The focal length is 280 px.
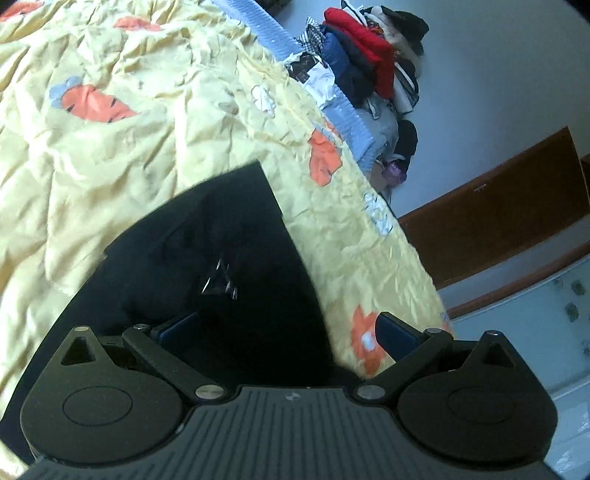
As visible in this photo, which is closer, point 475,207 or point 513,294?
point 513,294

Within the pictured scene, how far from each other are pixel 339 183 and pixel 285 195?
17.8 cm

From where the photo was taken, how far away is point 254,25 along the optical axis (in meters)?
0.622

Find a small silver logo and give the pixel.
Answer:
(220, 281)

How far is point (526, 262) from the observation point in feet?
5.928

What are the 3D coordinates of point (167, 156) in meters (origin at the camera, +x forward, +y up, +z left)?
(0.224, 0.085, 0.115)

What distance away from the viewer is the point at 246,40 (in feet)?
1.462

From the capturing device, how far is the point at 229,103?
313mm

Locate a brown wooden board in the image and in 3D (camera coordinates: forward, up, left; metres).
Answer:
(498,214), at (1.883, 0.295, -1.788)

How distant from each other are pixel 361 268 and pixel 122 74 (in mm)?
411

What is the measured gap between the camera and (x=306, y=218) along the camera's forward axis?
35.2 cm

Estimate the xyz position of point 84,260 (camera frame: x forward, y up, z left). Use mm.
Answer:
(142, -7, 135)

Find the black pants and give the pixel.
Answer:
[207,266]

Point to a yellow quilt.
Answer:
[129,148]

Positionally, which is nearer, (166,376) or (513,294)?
(166,376)

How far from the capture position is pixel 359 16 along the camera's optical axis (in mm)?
1323

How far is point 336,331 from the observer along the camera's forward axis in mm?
305

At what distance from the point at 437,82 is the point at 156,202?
7.579 feet

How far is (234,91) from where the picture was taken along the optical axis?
0.346 meters

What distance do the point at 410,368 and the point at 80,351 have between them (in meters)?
0.112

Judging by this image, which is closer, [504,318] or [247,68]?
[247,68]
